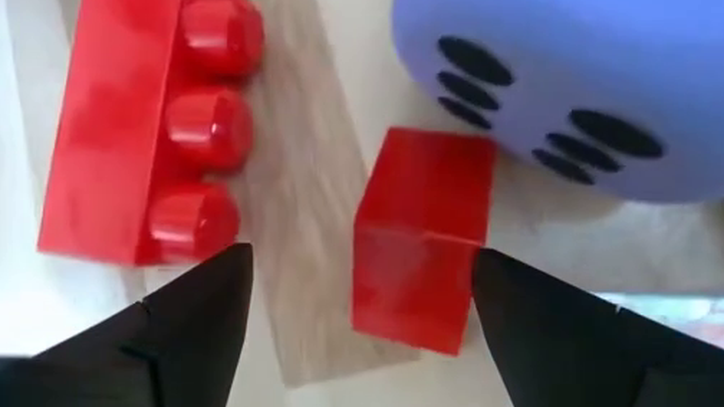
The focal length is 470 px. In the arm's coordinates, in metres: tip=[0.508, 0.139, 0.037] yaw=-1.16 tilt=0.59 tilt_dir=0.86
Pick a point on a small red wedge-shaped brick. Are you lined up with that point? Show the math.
Small red wedge-shaped brick: pixel (418, 240)
Where the gripper would land: (371, 265)
Offset right in the picture ≈ 0.011 m
Offset up in the picture ≈ 0.006 m
Picture right, in the arm's axes = (cos(yaw), sin(yaw)) = (cos(-1.16), sin(-1.16)) = (0.399, -0.917)
Picture up, in the arm's axes = (-sin(yaw), cos(yaw)) = (0.917, 0.399)
Move = offset right × picture right + offset up × picture up = 0.011 × (0.399, -0.917) + 0.006 × (0.917, 0.399) = (0.010, -0.008) m
Goal = tip + move = (0.508, 0.139) + (0.010, -0.008) = (0.518, 0.131) m
Length of the move = √(0.010² + (-0.008)²) = 0.013 m
Lined up (within 0.02 m)? 0.013 < 0.02, so yes
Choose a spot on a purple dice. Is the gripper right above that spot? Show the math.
Purple dice: pixel (592, 53)
Where the gripper would land: (371, 265)
Offset right in the picture ≈ 0.043 m
Offset up in the picture ≈ 0.033 m
Picture right, in the arm's axes = (cos(yaw), sin(yaw)) = (cos(-1.16), sin(-1.16)) = (0.399, -0.917)
Picture up, in the arm's axes = (-sin(yaw), cos(yaw)) = (0.917, 0.399)
Move = offset right × picture right + offset up × picture up = 0.043 × (0.399, -0.917) + 0.033 × (0.917, 0.399) = (0.047, -0.026) m
Goal = tip + move = (0.508, 0.139) + (0.047, -0.026) = (0.555, 0.113) m
Length of the move = √(0.047² + (-0.026)²) = 0.054 m
Lined up (within 0.02 m)? 0.054 ≥ 0.02, so no
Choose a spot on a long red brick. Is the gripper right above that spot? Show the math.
Long red brick: pixel (140, 140)
Where the gripper would land: (371, 265)
Offset right in the picture ≈ -0.072 m
Offset up in the picture ≈ 0.038 m
Picture right, in the arm's axes = (cos(yaw), sin(yaw)) = (cos(-1.16), sin(-1.16)) = (0.399, -0.917)
Picture up, in the arm's axes = (-sin(yaw), cos(yaw)) = (0.917, 0.399)
Move = offset right × picture right + offset up × picture up = -0.072 × (0.399, -0.917) + 0.038 × (0.917, 0.399) = (0.006, 0.081) m
Goal = tip + move = (0.508, 0.139) + (0.006, 0.081) = (0.514, 0.220) m
Length of the move = √(0.006² + 0.081²) = 0.081 m
Lined up (within 0.02 m)? 0.081 ≥ 0.02, so no
